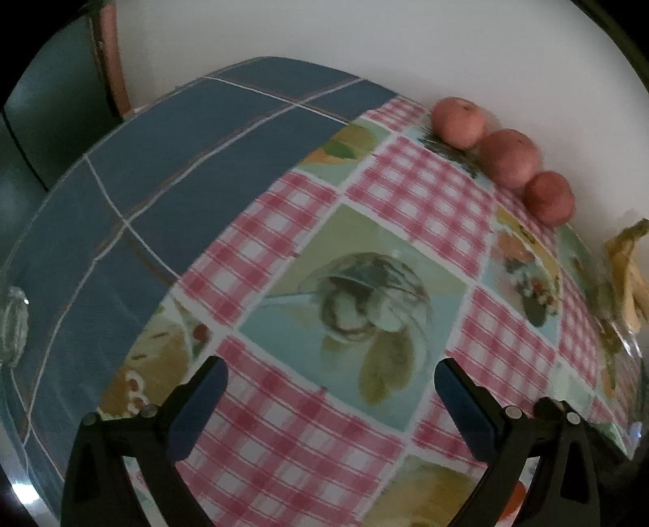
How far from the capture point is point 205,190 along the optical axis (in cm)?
16.8

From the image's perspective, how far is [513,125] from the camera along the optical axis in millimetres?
229

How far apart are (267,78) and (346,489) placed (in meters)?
0.455

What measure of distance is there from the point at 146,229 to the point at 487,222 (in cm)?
29.3

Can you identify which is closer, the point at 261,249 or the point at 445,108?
the point at 261,249

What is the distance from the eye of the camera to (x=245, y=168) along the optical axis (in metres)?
0.182

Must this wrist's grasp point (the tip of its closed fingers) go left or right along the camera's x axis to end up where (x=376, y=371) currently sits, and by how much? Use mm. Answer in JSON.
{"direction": "right", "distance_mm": 28}

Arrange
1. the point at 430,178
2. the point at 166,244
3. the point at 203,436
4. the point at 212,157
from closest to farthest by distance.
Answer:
1. the point at 203,436
2. the point at 166,244
3. the point at 212,157
4. the point at 430,178

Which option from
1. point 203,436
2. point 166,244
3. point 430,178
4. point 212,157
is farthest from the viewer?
point 430,178

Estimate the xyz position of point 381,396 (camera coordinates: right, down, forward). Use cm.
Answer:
(3.0, 6.5, 13.2)

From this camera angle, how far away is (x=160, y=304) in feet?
0.429

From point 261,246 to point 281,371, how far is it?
0.260 feet

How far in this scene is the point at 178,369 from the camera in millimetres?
120

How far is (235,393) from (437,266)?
6.18 inches

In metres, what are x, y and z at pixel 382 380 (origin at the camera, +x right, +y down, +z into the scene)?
(0.031, 0.056, 0.136)

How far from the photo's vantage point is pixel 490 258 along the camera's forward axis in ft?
0.594

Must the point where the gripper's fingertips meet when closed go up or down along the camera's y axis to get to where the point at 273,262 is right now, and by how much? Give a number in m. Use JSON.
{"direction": "up", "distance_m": 0.049}

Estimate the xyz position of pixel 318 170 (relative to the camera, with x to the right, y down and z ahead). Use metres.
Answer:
(-0.009, -0.093, 0.189)

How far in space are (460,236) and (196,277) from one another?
202 mm

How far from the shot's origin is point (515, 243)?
7.72 inches

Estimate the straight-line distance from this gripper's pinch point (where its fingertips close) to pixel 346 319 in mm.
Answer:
24

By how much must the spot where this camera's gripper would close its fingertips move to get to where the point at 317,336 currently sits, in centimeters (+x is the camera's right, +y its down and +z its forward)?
(-0.6, -0.5, 1.0)

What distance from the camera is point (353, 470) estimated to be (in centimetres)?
11.3

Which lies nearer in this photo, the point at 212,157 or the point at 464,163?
the point at 212,157

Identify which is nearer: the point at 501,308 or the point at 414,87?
the point at 501,308

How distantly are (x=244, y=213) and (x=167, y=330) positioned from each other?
3.76 inches

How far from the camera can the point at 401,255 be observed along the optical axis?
0.169m
